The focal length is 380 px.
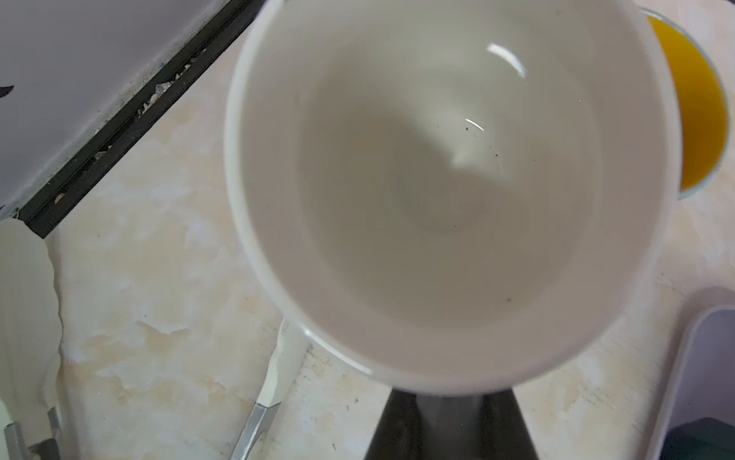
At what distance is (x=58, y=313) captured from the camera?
246 millimetres

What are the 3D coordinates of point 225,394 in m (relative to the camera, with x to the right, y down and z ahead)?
(-0.070, 0.078, 0.234)

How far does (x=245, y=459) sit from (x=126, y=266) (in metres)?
0.117

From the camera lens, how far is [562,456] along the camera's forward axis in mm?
216

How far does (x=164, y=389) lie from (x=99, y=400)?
1.17 inches

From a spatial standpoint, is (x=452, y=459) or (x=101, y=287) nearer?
(x=452, y=459)

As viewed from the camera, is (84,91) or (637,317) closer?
(637,317)

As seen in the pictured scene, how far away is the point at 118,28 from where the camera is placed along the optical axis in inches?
11.47

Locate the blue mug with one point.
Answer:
(692, 105)

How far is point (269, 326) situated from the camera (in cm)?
23.8

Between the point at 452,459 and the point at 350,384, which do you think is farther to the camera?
the point at 350,384

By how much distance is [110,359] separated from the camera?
242mm

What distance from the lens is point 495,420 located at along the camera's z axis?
0.243ft

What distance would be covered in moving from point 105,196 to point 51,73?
9.4 cm

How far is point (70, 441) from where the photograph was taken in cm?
23.6

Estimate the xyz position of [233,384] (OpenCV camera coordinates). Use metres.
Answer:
(-0.067, 0.074, 0.235)

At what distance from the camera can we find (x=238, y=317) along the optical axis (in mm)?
241

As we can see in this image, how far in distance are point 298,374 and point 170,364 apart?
0.066 meters
